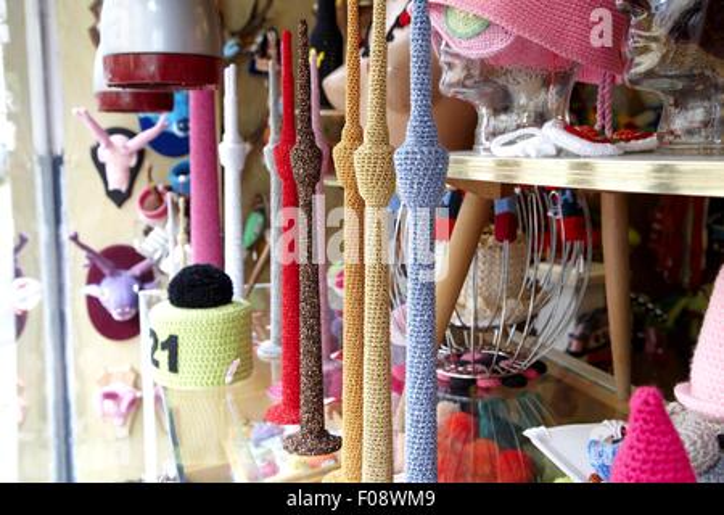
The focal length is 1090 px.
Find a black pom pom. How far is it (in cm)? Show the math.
Position in the image: (200, 288)
Endpoints: (169, 290), (232, 287)
Apparent size = √((232 − 169)² + (290 − 287)²) = 63 px
True size ≈ 7.7 cm
Depth = focal length × true size / apparent size = 1090 × 7.7 / 63 = 133.2 cm
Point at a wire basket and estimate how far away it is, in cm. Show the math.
Position in the image: (510, 285)
Endpoints: (438, 375), (584, 198)
Apparent size = √((584 − 438)² + (375 − 198)²) = 229 px
True size ≈ 31.3 cm
Depth = focal length × true size / apparent size = 1090 × 31.3 / 229 = 149.0 cm
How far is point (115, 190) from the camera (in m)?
2.159
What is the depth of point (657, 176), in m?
0.901
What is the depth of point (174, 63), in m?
1.258
